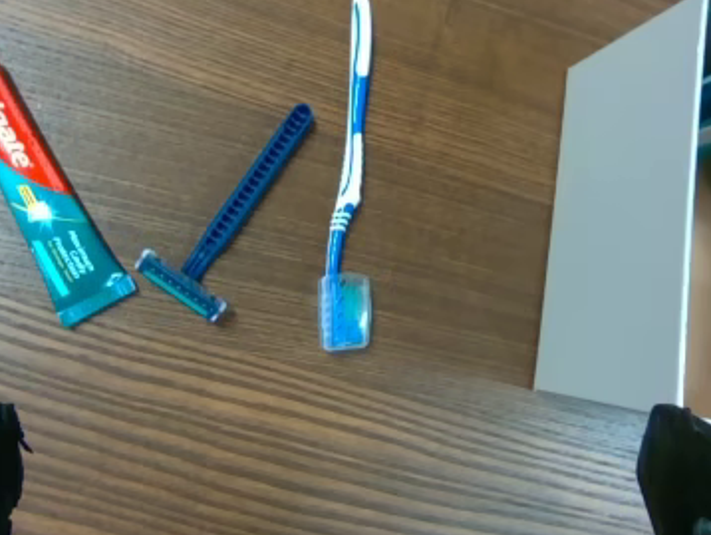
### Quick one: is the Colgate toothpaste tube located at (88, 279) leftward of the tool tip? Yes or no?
Yes

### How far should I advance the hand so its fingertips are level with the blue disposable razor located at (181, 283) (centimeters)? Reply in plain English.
Looking down the gripper's axis, the fingertips are behind the blue disposable razor located at (181, 283) by 17.8 cm.

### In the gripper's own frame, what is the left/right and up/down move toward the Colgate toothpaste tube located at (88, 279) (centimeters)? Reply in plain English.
The alignment correction needed for the Colgate toothpaste tube located at (88, 279) in the end effector's frame is 10.8 cm to the left and 8.1 cm down.

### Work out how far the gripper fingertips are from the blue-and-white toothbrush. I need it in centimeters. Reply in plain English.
Straight-line range from the fingertips to the blue-and-white toothbrush: 22.0 cm.

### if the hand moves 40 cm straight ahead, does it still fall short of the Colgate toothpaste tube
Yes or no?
No

